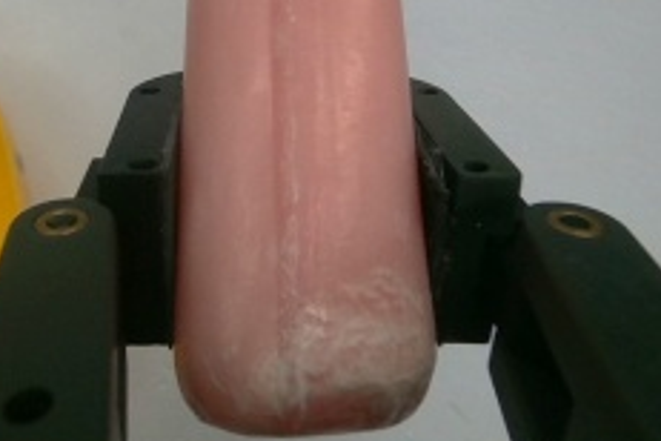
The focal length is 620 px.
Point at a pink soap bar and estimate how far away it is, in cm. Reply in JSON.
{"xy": [304, 304], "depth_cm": 7.5}
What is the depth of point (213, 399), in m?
0.075
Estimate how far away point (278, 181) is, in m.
0.080
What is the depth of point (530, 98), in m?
0.240
